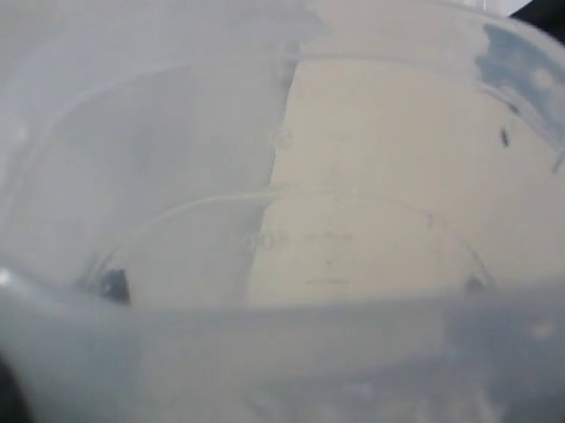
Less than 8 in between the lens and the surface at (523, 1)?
No.
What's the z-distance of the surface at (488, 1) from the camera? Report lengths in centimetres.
30.4 cm.
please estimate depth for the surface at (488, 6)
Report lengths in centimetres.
30.4 cm.
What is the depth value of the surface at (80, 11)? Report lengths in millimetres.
433 mm.
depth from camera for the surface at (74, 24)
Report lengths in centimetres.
42.9 cm.
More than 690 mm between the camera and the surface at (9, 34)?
No.
